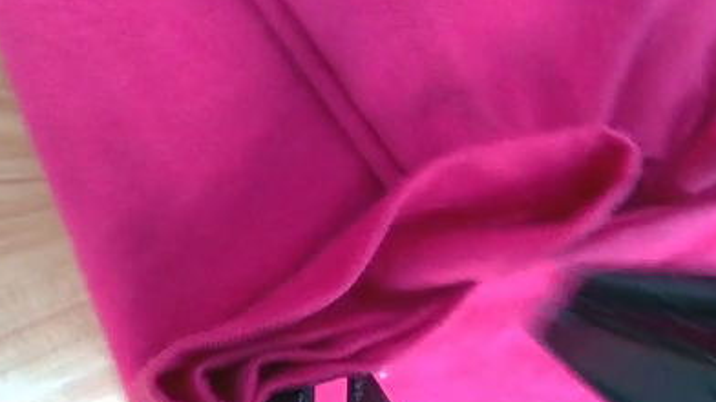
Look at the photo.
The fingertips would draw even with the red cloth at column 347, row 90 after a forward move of 1 in.
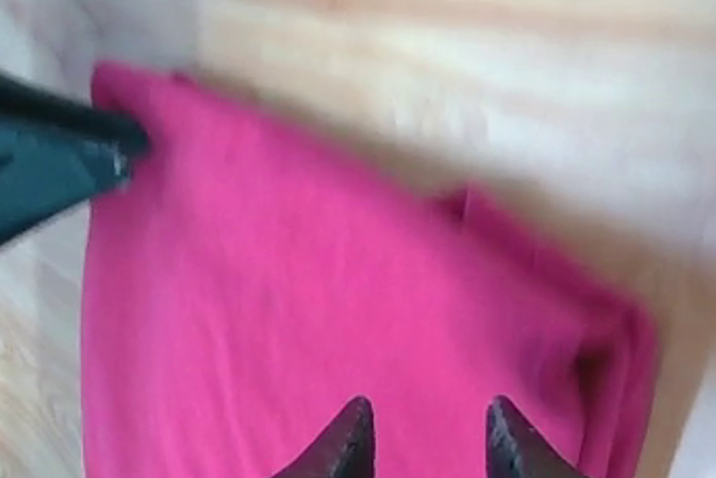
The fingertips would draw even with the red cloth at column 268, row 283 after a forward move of 3 in.
